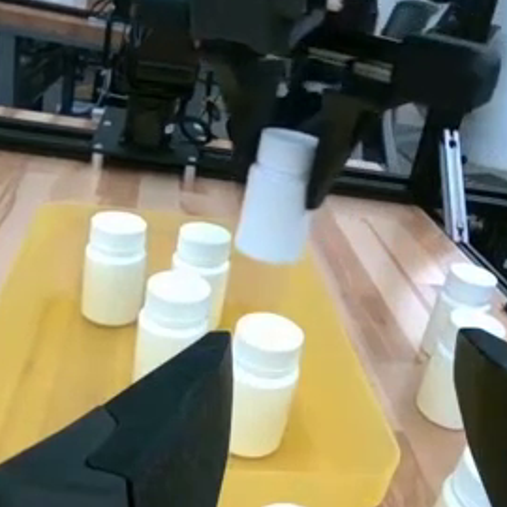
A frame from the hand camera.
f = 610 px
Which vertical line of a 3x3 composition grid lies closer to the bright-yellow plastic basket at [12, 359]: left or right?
left
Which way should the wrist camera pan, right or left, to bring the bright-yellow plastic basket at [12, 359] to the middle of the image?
left
